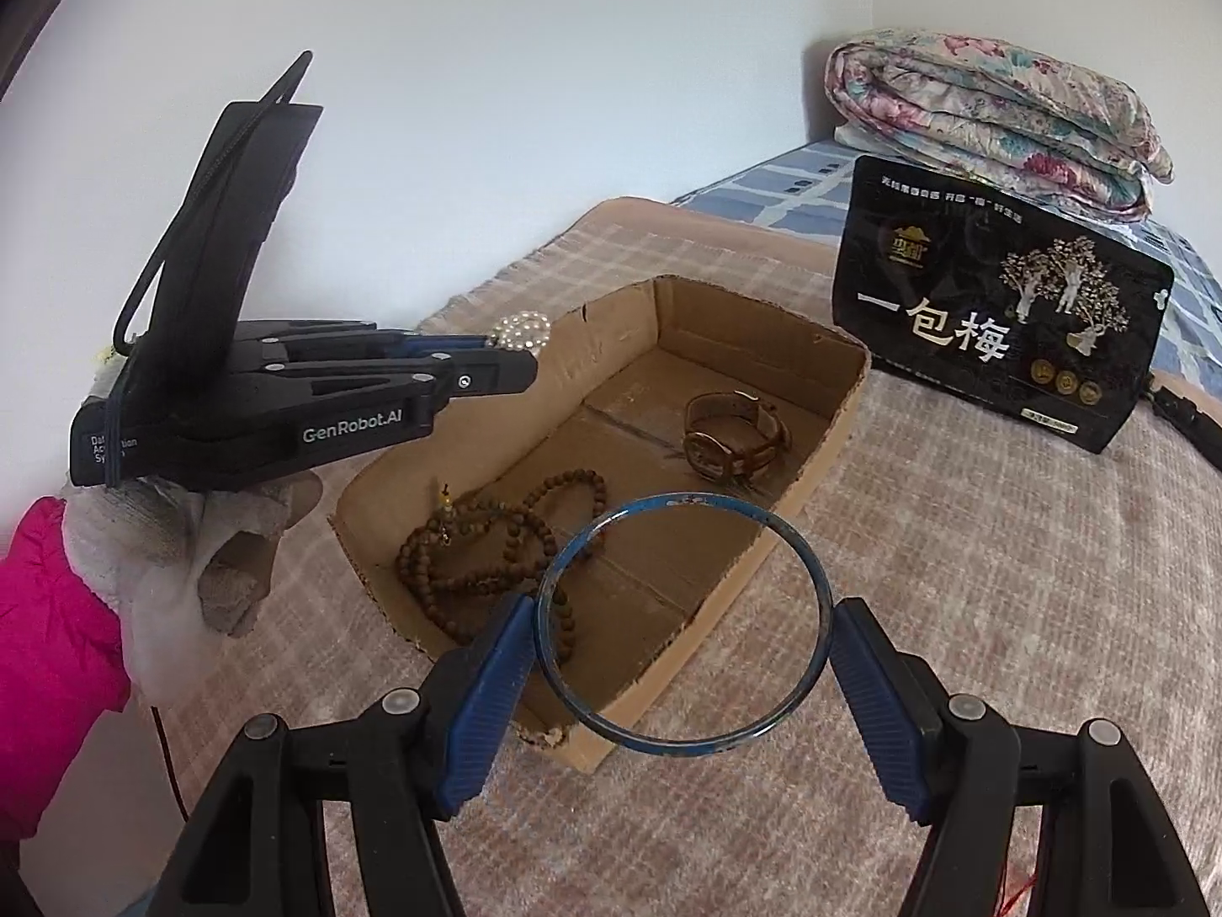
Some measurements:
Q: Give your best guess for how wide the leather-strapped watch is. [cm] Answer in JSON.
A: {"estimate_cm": 5.8}
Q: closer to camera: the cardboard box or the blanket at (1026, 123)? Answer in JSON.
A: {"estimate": "cardboard box"}
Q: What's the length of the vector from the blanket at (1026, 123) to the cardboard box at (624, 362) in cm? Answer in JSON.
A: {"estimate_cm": 96.5}
